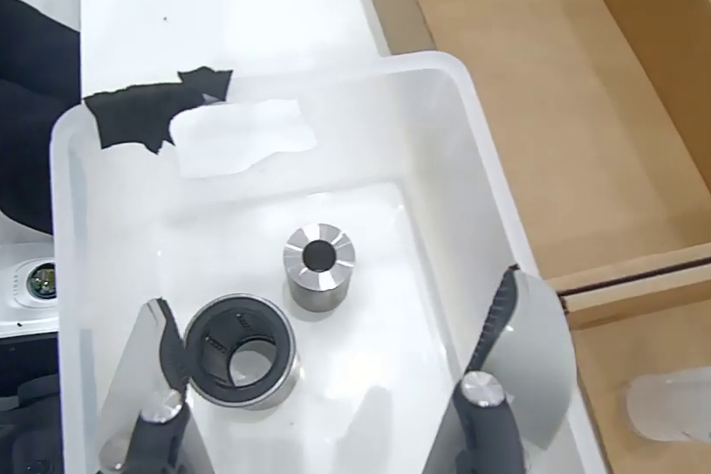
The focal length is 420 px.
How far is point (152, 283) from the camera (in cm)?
26.3
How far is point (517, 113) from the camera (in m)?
0.308
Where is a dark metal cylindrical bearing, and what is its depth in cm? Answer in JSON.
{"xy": [234, 340], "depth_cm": 22.3}
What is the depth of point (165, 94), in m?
0.188
